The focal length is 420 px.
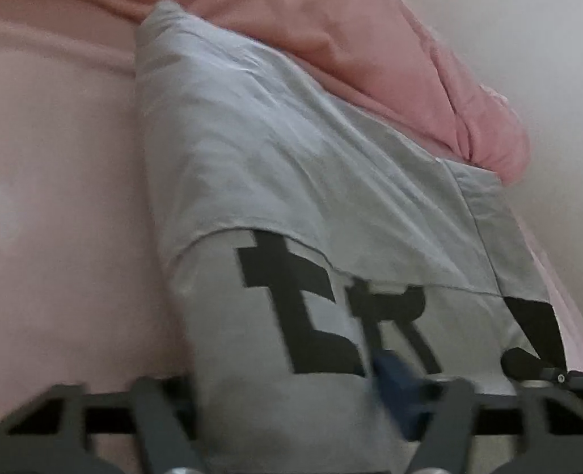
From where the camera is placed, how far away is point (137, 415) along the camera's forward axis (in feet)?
0.252

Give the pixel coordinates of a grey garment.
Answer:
(300, 180)

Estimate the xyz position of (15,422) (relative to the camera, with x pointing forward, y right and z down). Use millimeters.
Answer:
(67, -58, 38)

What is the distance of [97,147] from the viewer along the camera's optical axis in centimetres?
17.9

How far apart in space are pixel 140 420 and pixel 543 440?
0.079m

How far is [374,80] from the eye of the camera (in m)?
0.546

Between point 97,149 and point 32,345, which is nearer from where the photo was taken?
point 32,345

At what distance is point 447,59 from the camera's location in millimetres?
624

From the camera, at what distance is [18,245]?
117 millimetres

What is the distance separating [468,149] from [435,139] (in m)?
0.089

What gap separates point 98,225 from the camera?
0.481 ft

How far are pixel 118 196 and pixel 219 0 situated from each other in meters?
0.328

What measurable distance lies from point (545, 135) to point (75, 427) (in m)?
1.541

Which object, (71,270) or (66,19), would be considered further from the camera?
(66,19)

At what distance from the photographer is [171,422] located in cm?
7.5

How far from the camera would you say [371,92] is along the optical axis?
550mm

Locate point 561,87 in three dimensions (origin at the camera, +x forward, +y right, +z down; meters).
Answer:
(1.198, 0.954, -0.544)

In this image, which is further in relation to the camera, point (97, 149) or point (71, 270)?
point (97, 149)
